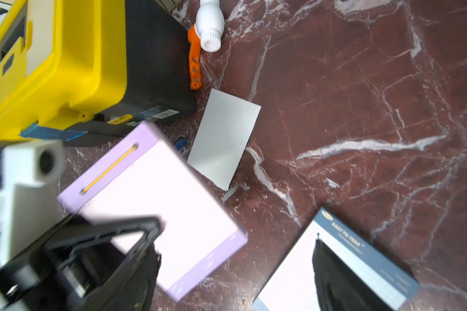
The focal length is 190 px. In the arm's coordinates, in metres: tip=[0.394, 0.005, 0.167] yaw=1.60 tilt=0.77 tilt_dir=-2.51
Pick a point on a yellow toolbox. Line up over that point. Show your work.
Yellow toolbox: pixel (54, 48)
Spot straight below the gripper: (296, 205)
Error right in the image ≈ -0.164 m
Error up in the image ≈ 0.135 m
Image right, in the arm's axes = (cos(yaw), sin(yaw)) = (cos(1.60), sin(1.60)) = (-0.029, 1.000)
Image up, in the arm's axes = (-sin(yaw), cos(yaw)) = (-1.000, -0.029)
Move = error right × image right + error up × image up = -0.164 × (-0.029, 1.000) + 0.135 × (-1.000, -0.029) = (-0.130, -0.168) m
Target = tip + move = (0.394, 0.005) + (-0.130, -0.168) = (0.264, -0.163) m
Distance to move = √((-0.130)² + (-0.168)²) = 0.212 m
Already lined up (within 0.02 m)? 0.212 ≥ 0.02, so no
